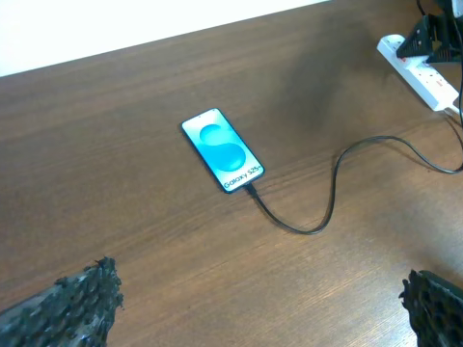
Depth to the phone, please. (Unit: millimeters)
517 mm
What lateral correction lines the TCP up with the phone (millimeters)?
59 mm left
